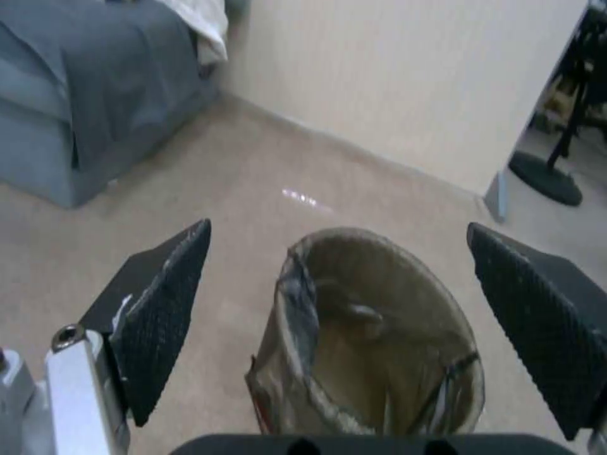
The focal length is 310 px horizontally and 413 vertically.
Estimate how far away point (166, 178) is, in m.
0.844
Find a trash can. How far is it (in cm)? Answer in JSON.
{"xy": [374, 340], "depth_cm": 51.4}
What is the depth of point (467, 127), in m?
1.214
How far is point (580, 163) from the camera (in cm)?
215.2
